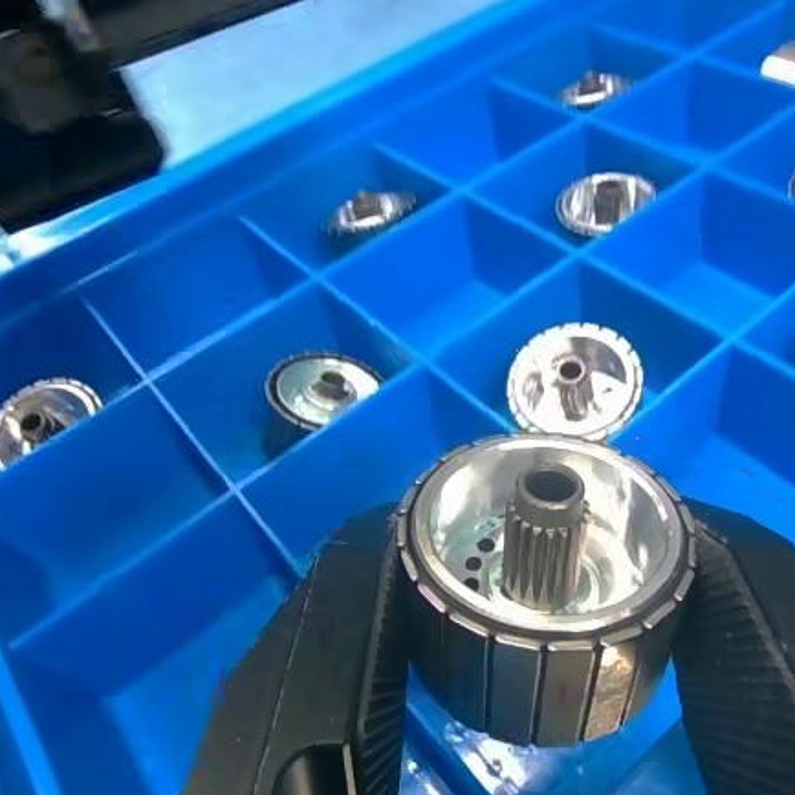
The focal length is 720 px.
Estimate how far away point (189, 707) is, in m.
0.17
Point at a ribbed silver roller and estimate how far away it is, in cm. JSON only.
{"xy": [543, 640], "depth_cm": 7.3}
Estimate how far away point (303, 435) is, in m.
0.19
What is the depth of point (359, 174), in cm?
25.2
